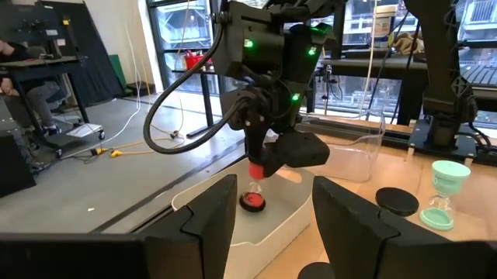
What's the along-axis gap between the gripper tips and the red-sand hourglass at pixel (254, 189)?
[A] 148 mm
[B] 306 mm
[B]
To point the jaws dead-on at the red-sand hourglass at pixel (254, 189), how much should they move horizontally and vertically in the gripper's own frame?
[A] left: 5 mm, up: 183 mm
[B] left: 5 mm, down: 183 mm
[B]
